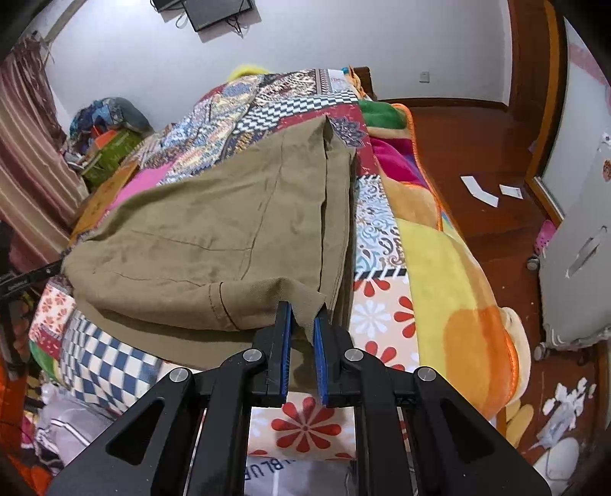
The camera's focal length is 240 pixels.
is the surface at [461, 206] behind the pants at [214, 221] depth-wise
yes
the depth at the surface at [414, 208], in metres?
0.256 m
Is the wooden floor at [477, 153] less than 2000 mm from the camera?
yes
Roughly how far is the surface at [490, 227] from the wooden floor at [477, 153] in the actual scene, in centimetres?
58.0 cm
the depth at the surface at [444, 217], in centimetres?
31.1 cm
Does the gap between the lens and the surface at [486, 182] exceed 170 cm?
no
